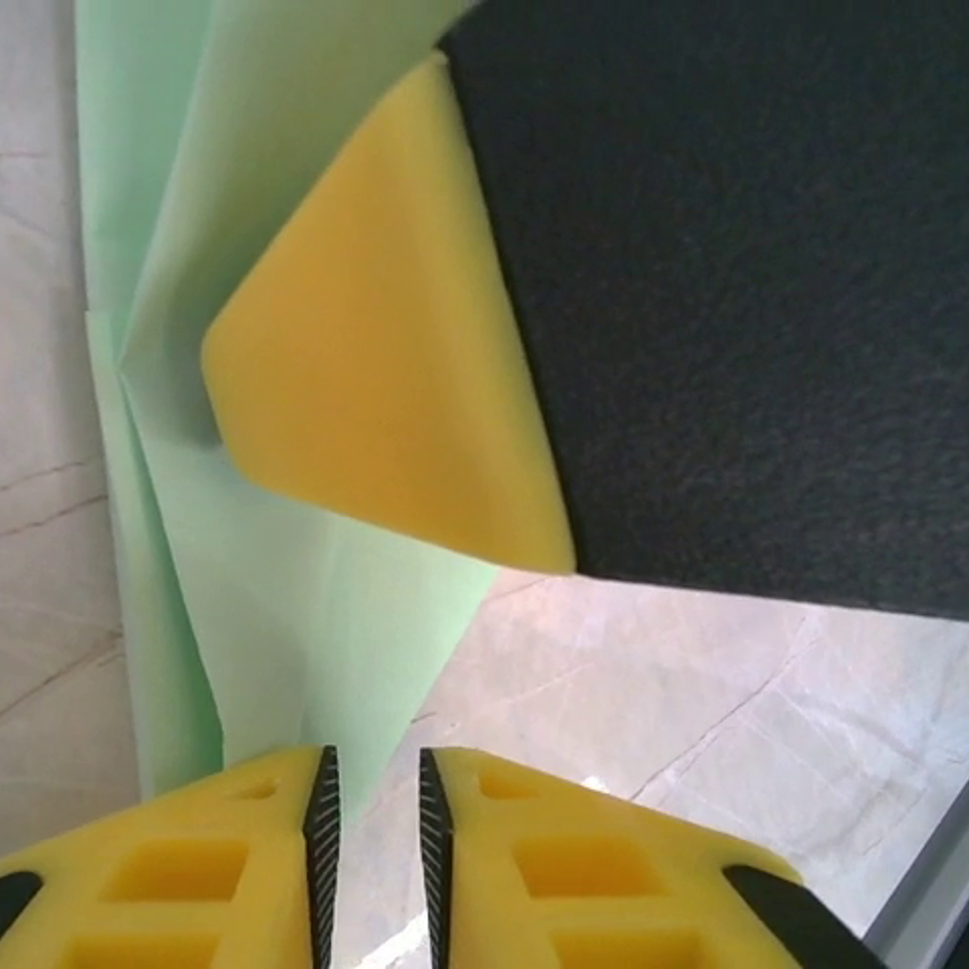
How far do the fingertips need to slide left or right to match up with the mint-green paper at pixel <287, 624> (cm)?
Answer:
left 1 centimeter
